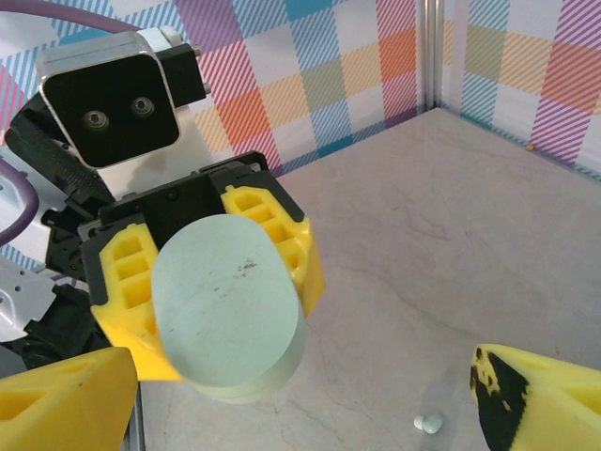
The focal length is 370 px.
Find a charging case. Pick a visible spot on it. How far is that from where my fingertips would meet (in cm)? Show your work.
Where the fingertips would meet: pixel (302, 366), depth: about 9.3 cm
Charging case: pixel (226, 311), depth: about 10.0 cm
Forward = object depth - fingertip depth = 10.0 - 9.3 = 0.7 cm
Right of the fingertips: about -2.0 cm
Down from the fingertips: about -1.2 cm
Straight-line distance = sqrt(forward^2 + right^2 + down^2) = sqrt(0.7^2 + (-2.0)^2 + (-1.2)^2) = 2.4 cm
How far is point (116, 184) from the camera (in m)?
0.176
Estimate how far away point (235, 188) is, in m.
0.159
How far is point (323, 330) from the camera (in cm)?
47.1
